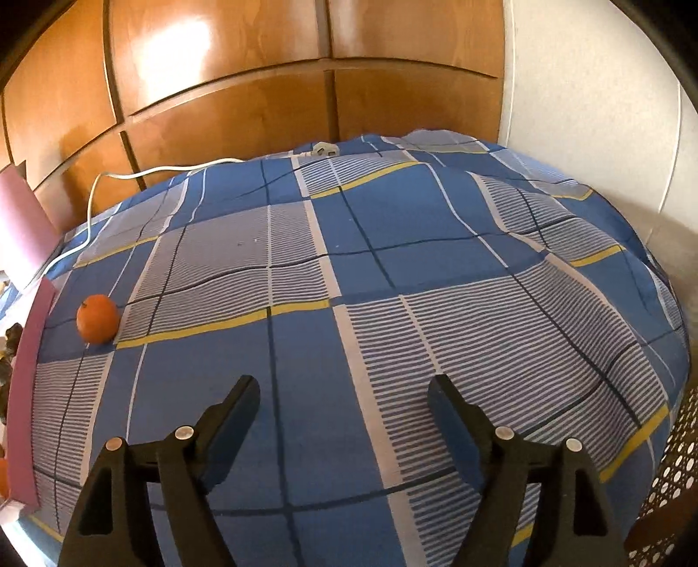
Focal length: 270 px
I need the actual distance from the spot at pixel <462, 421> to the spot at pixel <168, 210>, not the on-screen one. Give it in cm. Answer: 38.7 centimetres
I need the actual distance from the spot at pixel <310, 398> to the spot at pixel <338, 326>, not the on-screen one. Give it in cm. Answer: 4.5 centimetres
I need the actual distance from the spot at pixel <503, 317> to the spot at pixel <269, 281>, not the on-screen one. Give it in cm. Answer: 15.3 centimetres
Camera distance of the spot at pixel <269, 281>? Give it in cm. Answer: 17.7 centimetres
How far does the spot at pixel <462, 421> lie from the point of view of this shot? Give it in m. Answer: 0.075 metres
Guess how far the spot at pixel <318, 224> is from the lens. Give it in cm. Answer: 22.6 centimetres
